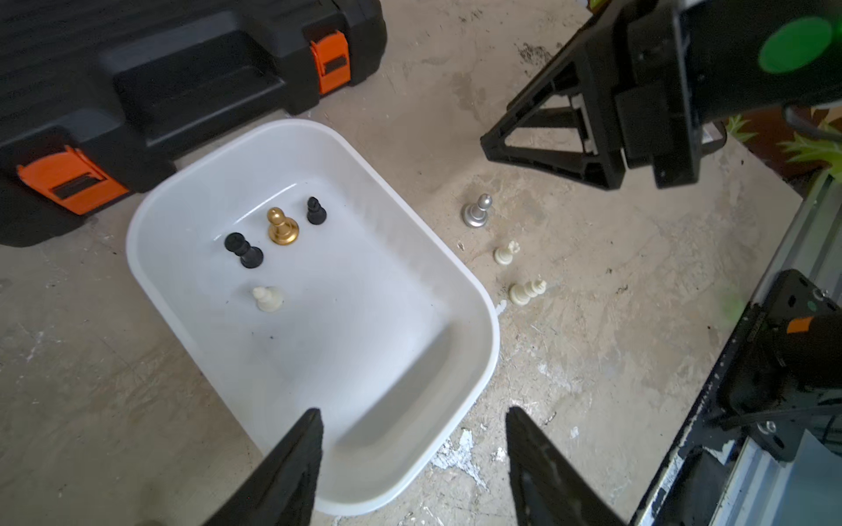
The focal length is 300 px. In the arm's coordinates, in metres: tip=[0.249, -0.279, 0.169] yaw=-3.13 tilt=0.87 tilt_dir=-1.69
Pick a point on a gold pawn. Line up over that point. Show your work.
Gold pawn: pixel (285, 227)
Going straight down, the gripper lands at: (389, 402)
Error right in the picture ≈ -0.095 m
Error up in the picture ≈ 0.131 m
Picture right, in the arm's axes = (cos(yaw), sin(yaw)) = (cos(-3.13), sin(-3.13)) = (-1.000, -0.012)
Picture up, in the arm's axes = (-sin(yaw), cos(yaw)) = (0.012, -1.000)
Move = error right × picture right + error up × picture up = -0.095 × (-1.000, -0.012) + 0.131 × (0.012, -1.000) = (0.097, -0.130) m
New position = tip + move = (0.249, -0.279) + (0.097, -0.130) = (0.346, -0.409) m
Distance to move = √(0.097² + (-0.130)²) = 0.162 m
Lined up before moving (within 0.02 m)? 0.162 ≥ 0.02, so no
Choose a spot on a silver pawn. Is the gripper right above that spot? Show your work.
Silver pawn: pixel (475, 212)
Going straight down, the gripper lands at: (389, 402)
Error right in the picture ≈ 0.079 m
Error up in the picture ≈ 0.161 m
Picture right, in the arm's axes = (cos(yaw), sin(yaw)) = (cos(-3.13), sin(-3.13)) = (-1.000, -0.012)
Picture up, in the arm's axes = (-sin(yaw), cos(yaw)) = (0.012, -1.000)
Move = error right × picture right + error up × picture up = 0.079 × (-1.000, -0.012) + 0.161 × (0.012, -1.000) = (-0.077, -0.162) m
New position = tip + move = (0.249, -0.279) + (-0.077, -0.162) = (0.172, -0.441) m
Distance to move = √((-0.077)² + (-0.162)²) = 0.179 m
Lined up (within 0.02 m)? 0.179 ≥ 0.02, so no
